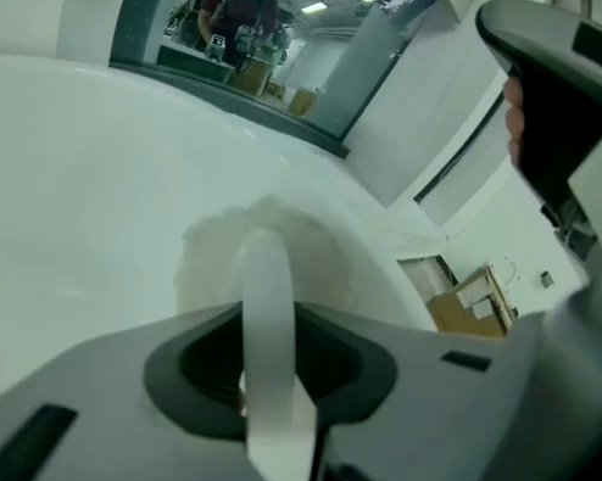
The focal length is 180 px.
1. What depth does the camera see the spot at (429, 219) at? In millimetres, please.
~1181 mm
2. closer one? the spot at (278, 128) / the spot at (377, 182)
the spot at (278, 128)
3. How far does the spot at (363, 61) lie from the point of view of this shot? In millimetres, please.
~578 mm
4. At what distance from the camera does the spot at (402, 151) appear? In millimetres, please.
~539 mm
